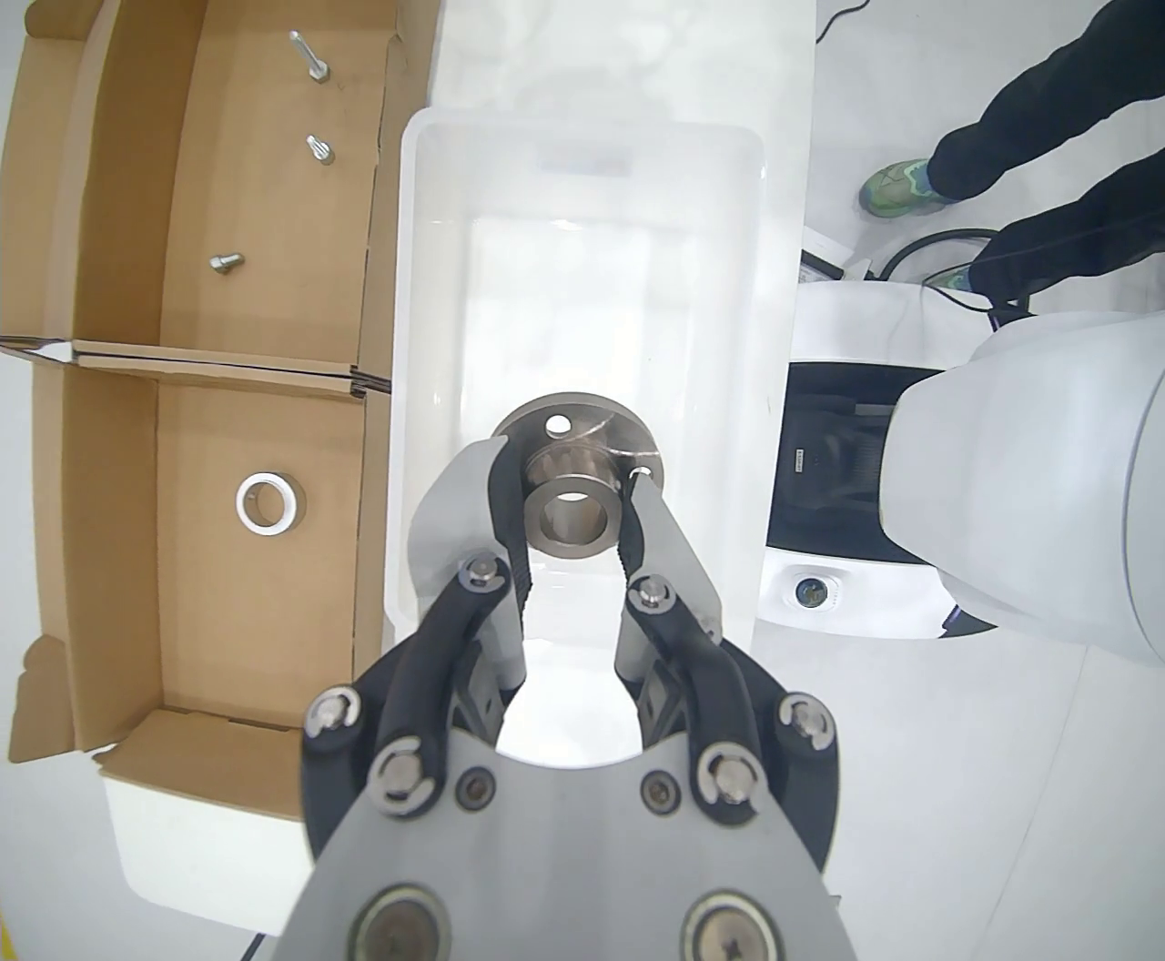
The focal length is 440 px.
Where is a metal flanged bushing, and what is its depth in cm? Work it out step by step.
Position in the image: (580, 445)
Edge pixels: (561, 394), (609, 547)
Size in pixels = sqrt((609 - 561)^2 + (547 - 394)^2) = 160 px
Actual size: about 4.7 cm
Depth = focal length * actual size / size in pixels = 440 * 4.7 / 160 = 12.9 cm
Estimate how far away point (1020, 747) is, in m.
1.165
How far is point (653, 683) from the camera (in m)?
0.083
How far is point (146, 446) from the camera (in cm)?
33.6
